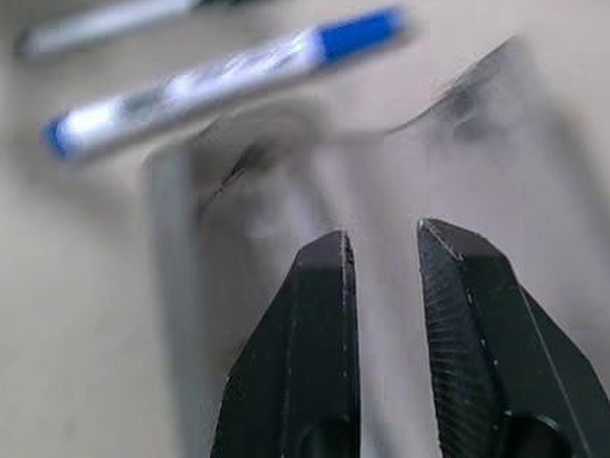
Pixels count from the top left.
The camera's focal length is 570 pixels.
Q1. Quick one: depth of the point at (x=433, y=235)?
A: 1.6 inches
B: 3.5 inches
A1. B

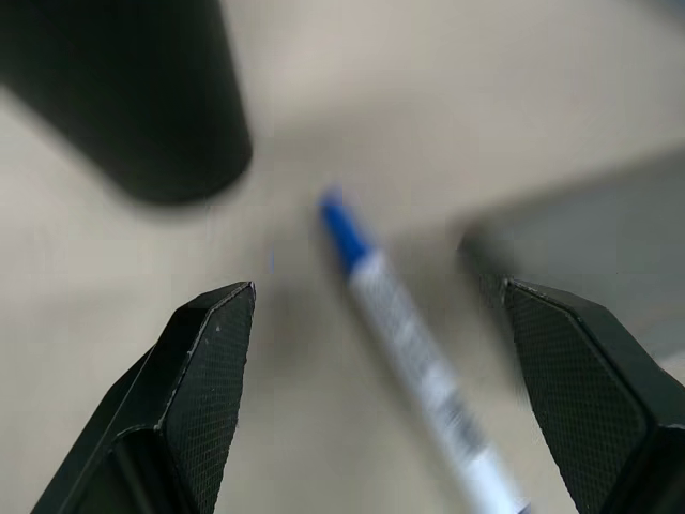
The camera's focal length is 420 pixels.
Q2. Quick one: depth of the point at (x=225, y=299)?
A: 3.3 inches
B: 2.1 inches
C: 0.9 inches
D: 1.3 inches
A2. A

